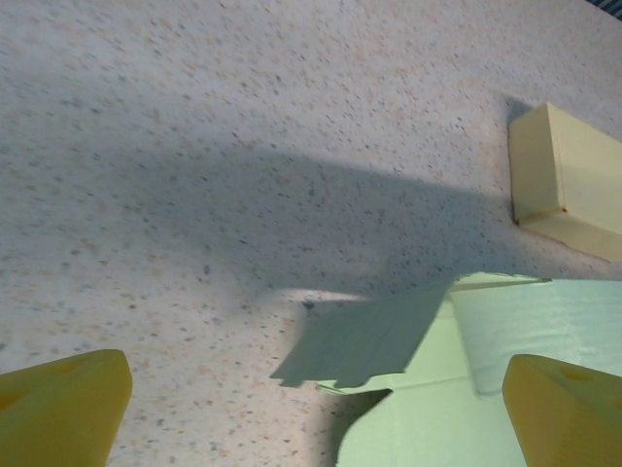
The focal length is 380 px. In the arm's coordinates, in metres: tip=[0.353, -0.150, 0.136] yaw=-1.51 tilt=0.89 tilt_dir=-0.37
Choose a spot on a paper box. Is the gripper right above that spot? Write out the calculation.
Paper box: pixel (567, 164)
Where the gripper would land: (211, 361)
Error right in the picture ≈ 0.268 m
Error up in the picture ≈ 0.155 m
Picture right, in the arm's axes = (cos(yaw), sin(yaw)) = (cos(-1.51), sin(-1.51)) = (0.061, -0.998)
Picture up, in the arm's axes = (-sin(yaw), cos(yaw)) = (0.998, 0.061)
Move = error right × picture right + error up × picture up = 0.268 × (0.061, -0.998) + 0.155 × (0.998, 0.061) = (0.171, -0.258) m
Target = tip + move = (0.353, -0.150) + (0.171, -0.258) = (0.524, -0.408) m
Length of the move = √(0.171² + (-0.258)²) = 0.310 m
Lined up (within 0.02 m)? 0.310 ≥ 0.02, so no
